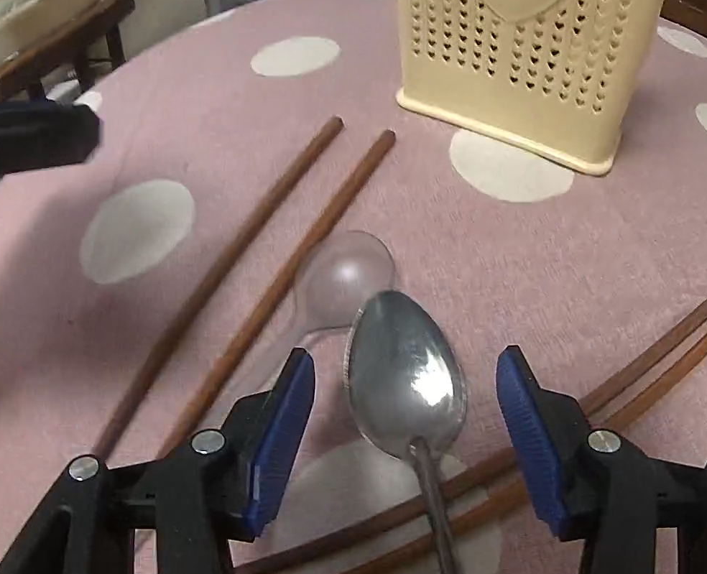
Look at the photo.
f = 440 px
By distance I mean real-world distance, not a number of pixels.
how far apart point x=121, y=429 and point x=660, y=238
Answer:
24.4cm
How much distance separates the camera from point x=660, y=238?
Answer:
17.1cm
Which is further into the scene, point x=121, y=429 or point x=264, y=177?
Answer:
Point x=264, y=177
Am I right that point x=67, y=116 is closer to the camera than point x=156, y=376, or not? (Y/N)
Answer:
Y
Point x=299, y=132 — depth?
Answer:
23.8cm
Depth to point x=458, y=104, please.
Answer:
22.2cm
